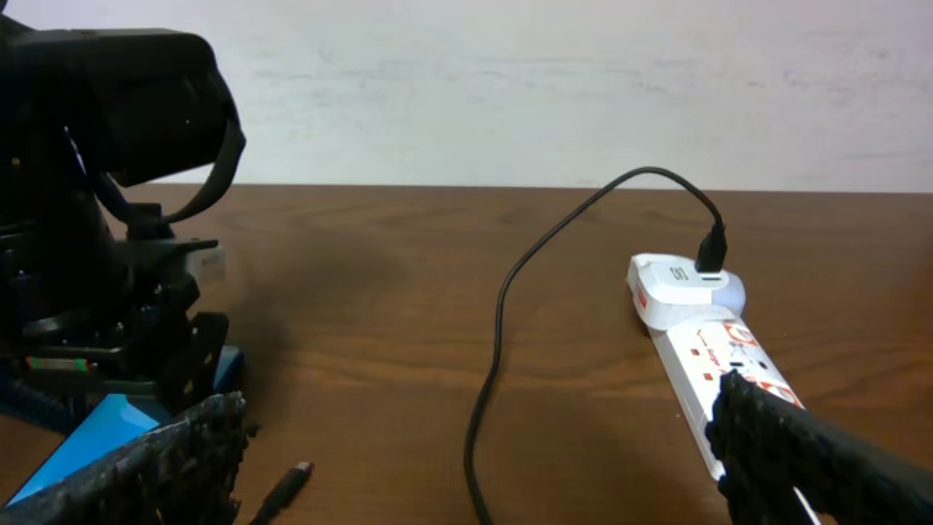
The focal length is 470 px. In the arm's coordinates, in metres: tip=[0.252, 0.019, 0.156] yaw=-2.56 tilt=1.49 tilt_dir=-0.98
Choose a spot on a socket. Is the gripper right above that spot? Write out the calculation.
Socket: at (716, 343)
Where the gripper would land: below the picture
Error right in the picture ≈ 0.159 m
Error up in the picture ≈ 0.173 m
Picture right, in the arm's axes = (cos(yaw), sin(yaw)) = (cos(-2.56), sin(-2.56)) = (-0.836, -0.549)
Picture up, in the arm's axes = (-sin(yaw), cos(yaw)) = (0.549, -0.836)
Move = error right · picture right + error up · picture up = 0.159 · (-0.836, -0.549) + 0.173 · (0.549, -0.836) = (-0.038, -0.232) m
Goal = tip + move = (0.252, 0.019) + (-0.038, -0.232) = (0.214, -0.213) m
Length of the move = √((-0.038)² + (-0.232)²) = 0.235 m
Lined up (within 0.02 m)? 0.235 ≥ 0.02, so no
